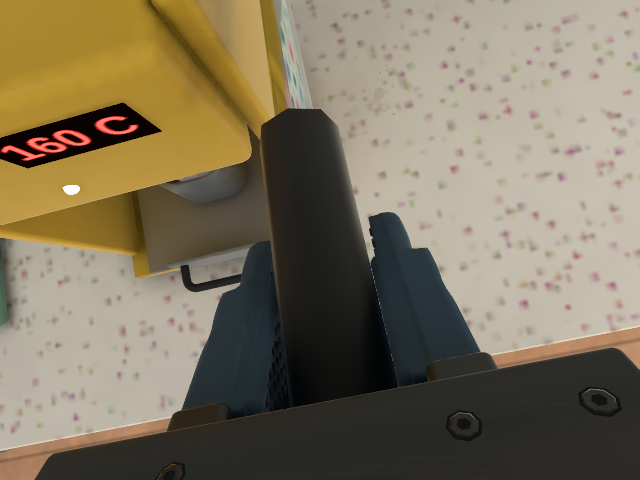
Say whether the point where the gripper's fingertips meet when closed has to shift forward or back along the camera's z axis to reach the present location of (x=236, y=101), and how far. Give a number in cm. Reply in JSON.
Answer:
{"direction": "forward", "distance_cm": 6.5}

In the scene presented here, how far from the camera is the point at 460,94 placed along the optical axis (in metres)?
0.548

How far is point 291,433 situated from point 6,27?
174 mm

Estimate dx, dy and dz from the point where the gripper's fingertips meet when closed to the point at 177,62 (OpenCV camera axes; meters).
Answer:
(-0.058, -0.075, 0.004)

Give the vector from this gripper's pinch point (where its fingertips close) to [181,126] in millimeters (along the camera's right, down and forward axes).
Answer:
(-68, -60, 37)

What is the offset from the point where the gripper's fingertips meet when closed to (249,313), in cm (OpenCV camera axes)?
(-2.3, 1.2, -4.3)

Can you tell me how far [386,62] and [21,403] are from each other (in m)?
0.699

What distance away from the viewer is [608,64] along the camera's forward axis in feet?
1.725

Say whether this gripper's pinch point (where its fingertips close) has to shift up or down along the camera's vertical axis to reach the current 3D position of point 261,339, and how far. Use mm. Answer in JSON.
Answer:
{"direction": "down", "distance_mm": 17}

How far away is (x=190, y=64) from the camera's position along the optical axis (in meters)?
0.172

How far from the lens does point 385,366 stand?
100mm

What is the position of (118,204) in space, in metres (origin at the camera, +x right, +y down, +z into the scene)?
(-0.256, -0.045, 0.524)

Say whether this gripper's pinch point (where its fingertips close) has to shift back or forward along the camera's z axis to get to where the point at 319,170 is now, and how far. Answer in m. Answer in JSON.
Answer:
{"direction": "back", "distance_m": 0.034}

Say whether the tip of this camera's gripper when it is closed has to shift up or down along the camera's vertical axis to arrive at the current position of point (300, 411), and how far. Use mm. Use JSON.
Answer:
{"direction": "down", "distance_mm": 20}

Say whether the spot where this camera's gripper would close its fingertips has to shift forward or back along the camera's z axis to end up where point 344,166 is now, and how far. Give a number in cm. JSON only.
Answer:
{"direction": "back", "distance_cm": 2.3}

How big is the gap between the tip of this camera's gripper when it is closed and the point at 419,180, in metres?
0.417

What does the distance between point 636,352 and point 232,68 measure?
1505 mm

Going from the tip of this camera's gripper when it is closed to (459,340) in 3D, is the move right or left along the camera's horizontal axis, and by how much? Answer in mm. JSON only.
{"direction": "right", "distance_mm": 24}

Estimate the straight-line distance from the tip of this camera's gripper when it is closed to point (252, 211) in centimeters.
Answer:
39.0

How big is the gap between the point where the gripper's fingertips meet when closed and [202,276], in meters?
0.447
